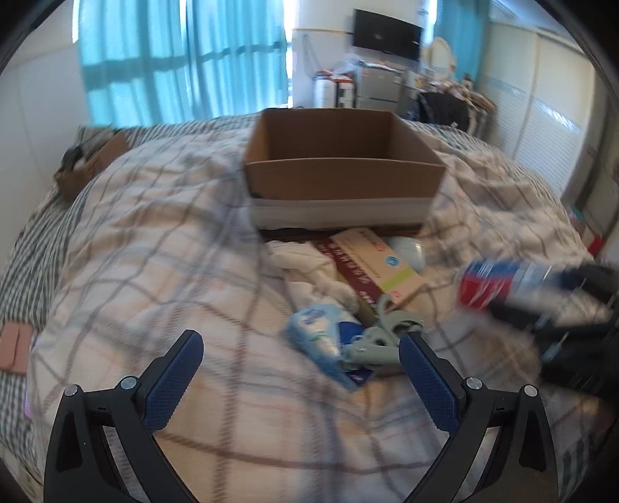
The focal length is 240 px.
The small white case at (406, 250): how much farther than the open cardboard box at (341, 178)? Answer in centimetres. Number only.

4.7

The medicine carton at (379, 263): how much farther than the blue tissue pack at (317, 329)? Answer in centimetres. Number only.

6.8

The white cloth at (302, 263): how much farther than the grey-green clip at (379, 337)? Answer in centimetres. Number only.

5.3

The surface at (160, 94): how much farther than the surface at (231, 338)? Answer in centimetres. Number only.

94.0

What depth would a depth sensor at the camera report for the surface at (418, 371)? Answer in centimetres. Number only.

8.2

